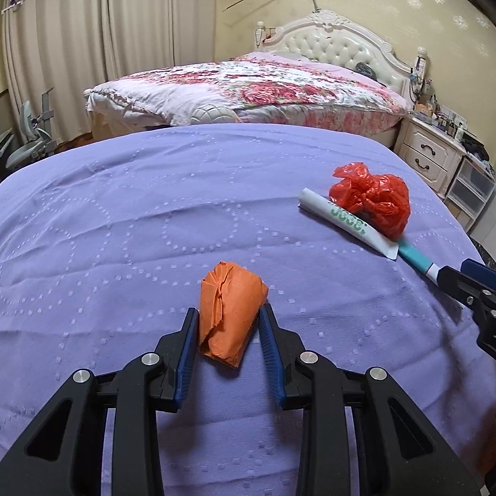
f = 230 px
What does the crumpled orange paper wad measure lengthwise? 5.0 cm.
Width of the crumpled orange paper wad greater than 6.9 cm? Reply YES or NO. NO.
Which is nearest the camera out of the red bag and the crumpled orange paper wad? The crumpled orange paper wad.
